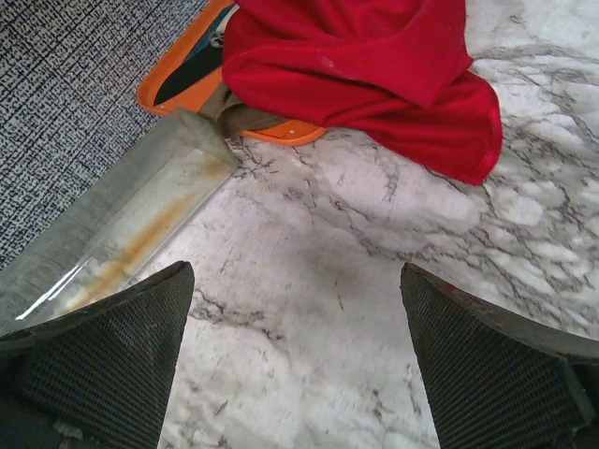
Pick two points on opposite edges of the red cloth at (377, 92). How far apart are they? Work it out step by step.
Physical size: about 19.5 cm
Edge pixels: (233, 92), (493, 92)
Apparent size = 493 - 233 = 260 px
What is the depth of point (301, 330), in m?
0.23
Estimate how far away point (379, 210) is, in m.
0.26
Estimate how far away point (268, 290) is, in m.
0.25
